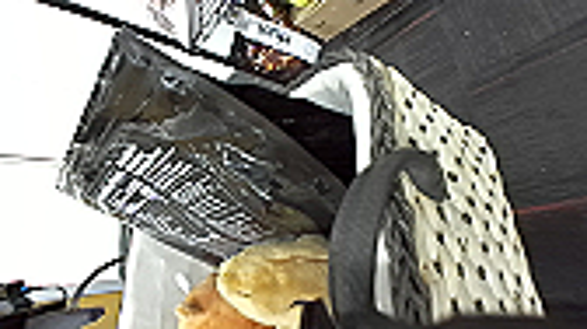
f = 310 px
Estimate depth: the point at (176, 288).
[a] 37.2 cm
[b] 22.4 cm
[c] 13.5 cm
[d] 8.1 cm
a
Estimate depth: the point at (158, 313).
[a] 35.7 cm
[b] 17.3 cm
a
Estimate depth: the point at (172, 295).
[a] 77.9 cm
[b] 17.5 cm
[c] 8.3 cm
[d] 36.9 cm
d
how far is it the point at (176, 288) to the point at (172, 295)
0.9 cm.
